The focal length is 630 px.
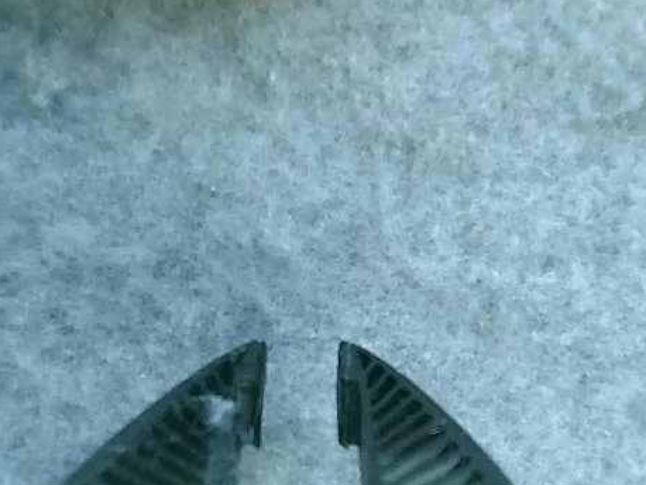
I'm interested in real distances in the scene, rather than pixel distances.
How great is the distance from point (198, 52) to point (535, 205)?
0.261 ft

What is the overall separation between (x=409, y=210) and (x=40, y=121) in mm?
78

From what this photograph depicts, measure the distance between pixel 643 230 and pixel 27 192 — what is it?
0.430ft

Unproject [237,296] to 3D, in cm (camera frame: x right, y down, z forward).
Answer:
(-1.8, 1.1, 13.0)

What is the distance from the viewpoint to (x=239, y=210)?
5.21 inches

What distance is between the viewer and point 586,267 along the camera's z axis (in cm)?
13.8

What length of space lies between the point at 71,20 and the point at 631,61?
0.123 metres

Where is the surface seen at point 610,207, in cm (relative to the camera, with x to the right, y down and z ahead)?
(6.3, -0.8, 14.0)

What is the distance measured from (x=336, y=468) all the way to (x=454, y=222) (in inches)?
2.24

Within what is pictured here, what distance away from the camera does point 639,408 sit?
136mm

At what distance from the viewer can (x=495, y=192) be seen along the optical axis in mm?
138

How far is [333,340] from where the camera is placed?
13.1 centimetres

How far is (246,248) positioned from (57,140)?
0.145 ft

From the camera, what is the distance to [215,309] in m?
0.130

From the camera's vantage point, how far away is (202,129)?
13.3cm

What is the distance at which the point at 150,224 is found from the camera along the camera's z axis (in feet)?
0.427

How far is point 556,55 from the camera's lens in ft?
0.468

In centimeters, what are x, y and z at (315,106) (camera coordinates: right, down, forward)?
(-0.2, -2.9, 13.6)
